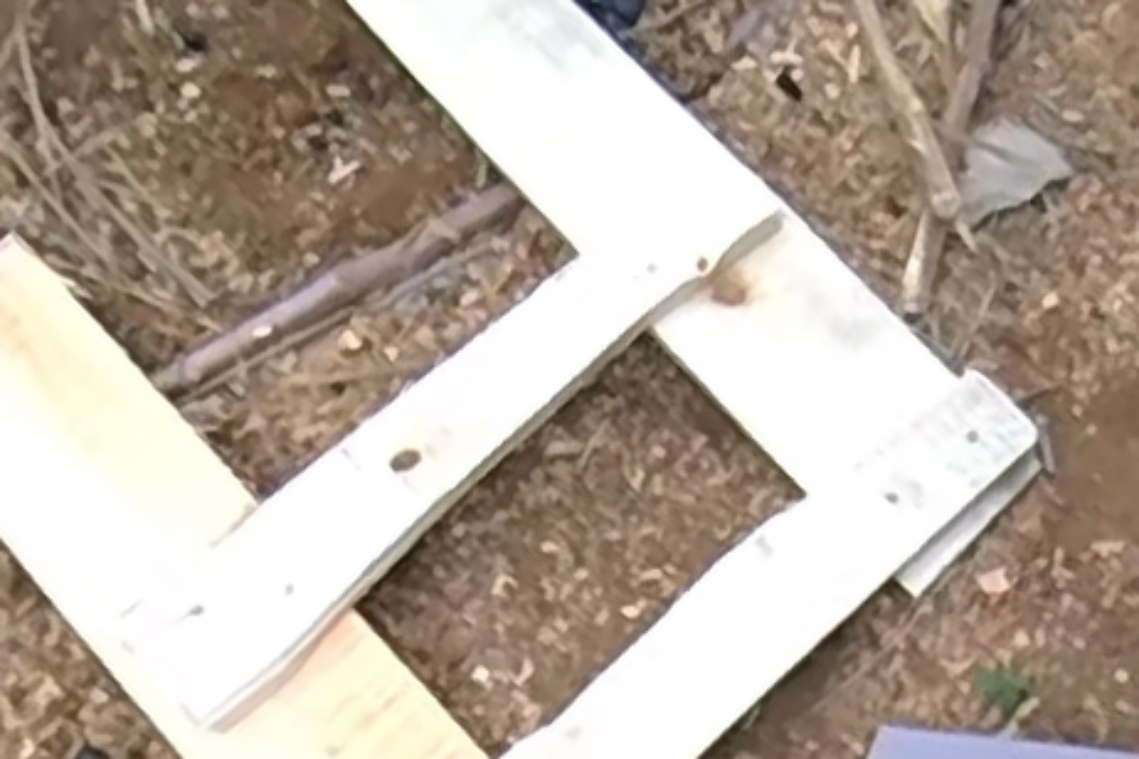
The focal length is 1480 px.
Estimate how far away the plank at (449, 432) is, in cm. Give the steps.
Edge pixels: (173, 704), (721, 205)
Actual size ≈ 32.0 cm
Size in pixels = √((721 − 173)² + (704 − 205)²) = 741 px
Distance from the camera = focal length × actual size / size in pixels = 1480 × 32.0 / 741 = 63.9 cm
